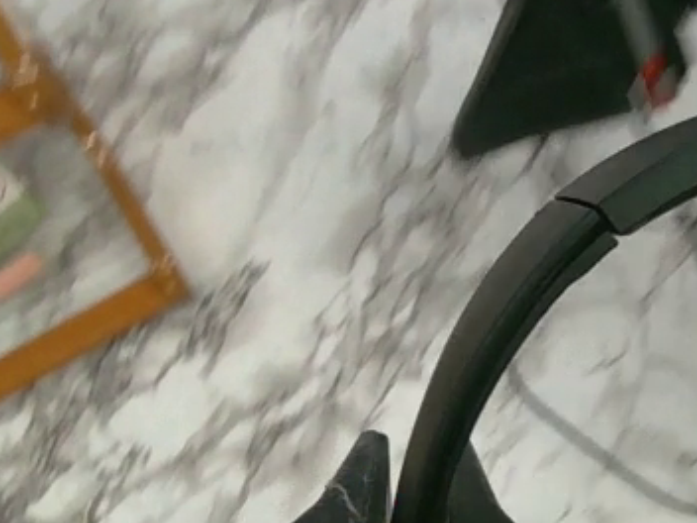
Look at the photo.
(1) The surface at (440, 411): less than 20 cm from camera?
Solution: yes
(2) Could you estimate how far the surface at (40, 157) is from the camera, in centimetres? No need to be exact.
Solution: That's 53 cm.
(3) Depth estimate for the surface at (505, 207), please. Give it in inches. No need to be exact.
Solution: I'd say 20 in.
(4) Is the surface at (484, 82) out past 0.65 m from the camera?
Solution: no
